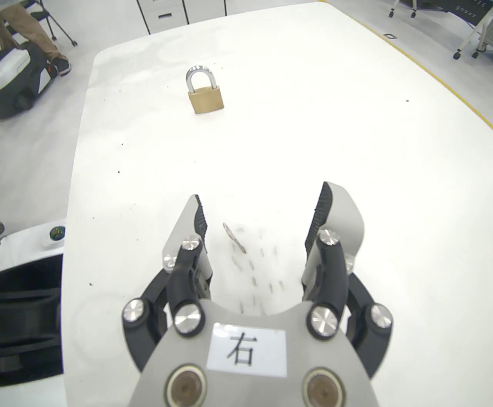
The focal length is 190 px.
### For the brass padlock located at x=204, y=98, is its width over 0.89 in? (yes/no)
Yes.

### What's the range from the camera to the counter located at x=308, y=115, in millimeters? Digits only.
262

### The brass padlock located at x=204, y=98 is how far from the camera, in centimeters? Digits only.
25.6

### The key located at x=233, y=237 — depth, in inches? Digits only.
7.3

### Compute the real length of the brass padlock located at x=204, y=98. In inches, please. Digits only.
2.4

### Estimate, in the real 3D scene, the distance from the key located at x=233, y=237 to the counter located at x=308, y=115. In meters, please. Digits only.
0.199

